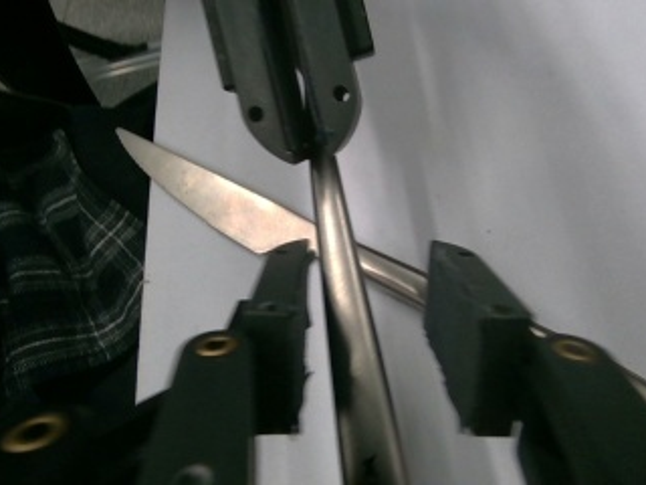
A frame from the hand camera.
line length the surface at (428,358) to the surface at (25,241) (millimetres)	239
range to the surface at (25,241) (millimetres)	254
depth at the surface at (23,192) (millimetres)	281
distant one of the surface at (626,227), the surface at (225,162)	surface at (225,162)
